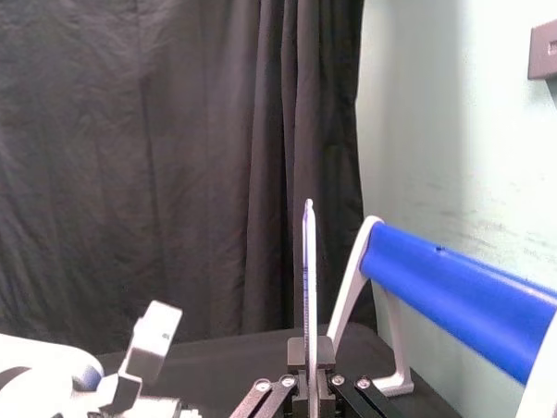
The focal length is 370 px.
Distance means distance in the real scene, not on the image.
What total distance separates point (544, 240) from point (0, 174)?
151.6 cm

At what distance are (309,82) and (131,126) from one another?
60.4 centimetres

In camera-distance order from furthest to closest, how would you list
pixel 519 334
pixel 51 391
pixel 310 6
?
pixel 310 6 > pixel 51 391 > pixel 519 334

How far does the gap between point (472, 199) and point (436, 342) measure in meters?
0.409

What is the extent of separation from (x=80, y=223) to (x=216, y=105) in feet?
1.973

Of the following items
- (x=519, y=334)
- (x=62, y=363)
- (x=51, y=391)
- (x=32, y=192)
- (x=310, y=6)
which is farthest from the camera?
(x=32, y=192)

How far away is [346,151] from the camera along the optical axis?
3.138ft

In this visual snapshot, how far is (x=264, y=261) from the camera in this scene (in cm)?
100.0

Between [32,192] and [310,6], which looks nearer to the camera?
[310,6]

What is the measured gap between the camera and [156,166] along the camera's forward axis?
1161 mm

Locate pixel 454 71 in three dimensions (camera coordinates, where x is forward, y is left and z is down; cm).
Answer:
(82.5, -40.4, -31.5)

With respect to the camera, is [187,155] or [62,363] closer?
[62,363]

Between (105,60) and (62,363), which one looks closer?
(62,363)

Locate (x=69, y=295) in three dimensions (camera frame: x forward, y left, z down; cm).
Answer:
(124.9, 71.4, 29.6)

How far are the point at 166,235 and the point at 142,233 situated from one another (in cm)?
8.2

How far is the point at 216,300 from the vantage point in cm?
114.6

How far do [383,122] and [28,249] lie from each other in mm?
1247

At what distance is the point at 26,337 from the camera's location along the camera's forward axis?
4.265 feet

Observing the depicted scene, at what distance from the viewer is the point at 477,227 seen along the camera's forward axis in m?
0.786

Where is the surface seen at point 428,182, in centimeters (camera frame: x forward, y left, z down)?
(94.2, -39.3, -6.9)

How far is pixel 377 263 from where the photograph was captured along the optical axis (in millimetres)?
449

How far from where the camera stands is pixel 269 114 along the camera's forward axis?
3.176ft

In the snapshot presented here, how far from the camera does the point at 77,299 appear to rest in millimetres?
1249
